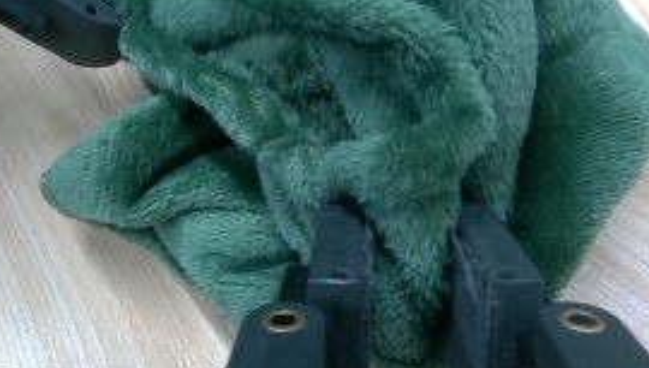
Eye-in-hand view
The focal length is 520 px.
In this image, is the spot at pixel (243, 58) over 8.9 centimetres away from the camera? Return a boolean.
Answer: true
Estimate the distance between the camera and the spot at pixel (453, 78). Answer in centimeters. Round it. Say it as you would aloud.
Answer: eight centimetres
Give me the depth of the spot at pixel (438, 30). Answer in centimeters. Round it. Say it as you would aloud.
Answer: eight centimetres
